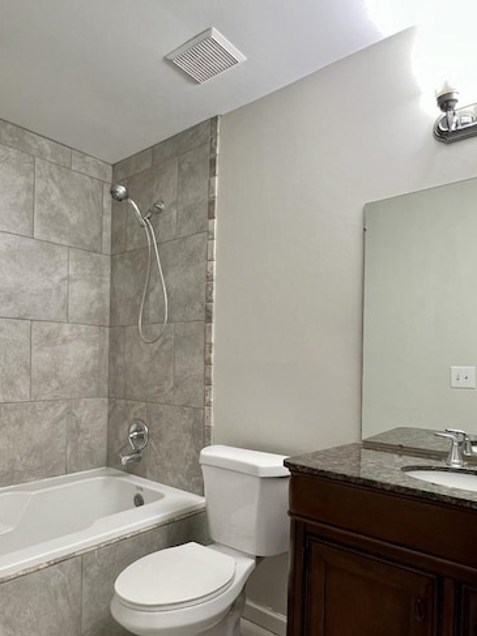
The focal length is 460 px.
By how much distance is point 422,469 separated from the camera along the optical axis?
4.82 feet

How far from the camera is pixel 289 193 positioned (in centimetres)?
216

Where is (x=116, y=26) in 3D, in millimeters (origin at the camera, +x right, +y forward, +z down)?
(-461, 1806, -1056)

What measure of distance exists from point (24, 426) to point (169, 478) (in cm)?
85

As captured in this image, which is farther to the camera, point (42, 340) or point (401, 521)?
point (42, 340)

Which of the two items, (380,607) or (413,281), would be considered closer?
(380,607)

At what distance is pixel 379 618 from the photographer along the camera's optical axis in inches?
47.2

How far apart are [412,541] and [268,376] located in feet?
3.47

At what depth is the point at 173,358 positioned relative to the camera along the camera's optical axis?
2512 mm

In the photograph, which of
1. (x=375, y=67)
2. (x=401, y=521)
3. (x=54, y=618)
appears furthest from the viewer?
(x=375, y=67)

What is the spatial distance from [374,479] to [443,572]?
0.26 metres

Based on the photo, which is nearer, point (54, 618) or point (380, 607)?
point (380, 607)

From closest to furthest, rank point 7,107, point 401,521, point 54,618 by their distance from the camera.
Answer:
1. point 401,521
2. point 54,618
3. point 7,107

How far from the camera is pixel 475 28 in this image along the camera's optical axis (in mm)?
1761

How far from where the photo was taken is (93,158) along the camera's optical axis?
9.41ft

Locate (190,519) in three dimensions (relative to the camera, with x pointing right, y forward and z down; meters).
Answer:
(-0.24, 2.12, 0.97)

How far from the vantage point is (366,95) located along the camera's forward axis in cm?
197

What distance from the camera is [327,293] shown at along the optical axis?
2.00m

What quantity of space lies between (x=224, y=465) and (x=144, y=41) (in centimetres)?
171

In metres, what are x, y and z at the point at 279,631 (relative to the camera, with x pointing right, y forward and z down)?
(0.17, 1.93, 1.39)

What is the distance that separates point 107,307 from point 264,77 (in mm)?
1545

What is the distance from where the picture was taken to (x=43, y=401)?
2515 mm

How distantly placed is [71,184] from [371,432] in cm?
214
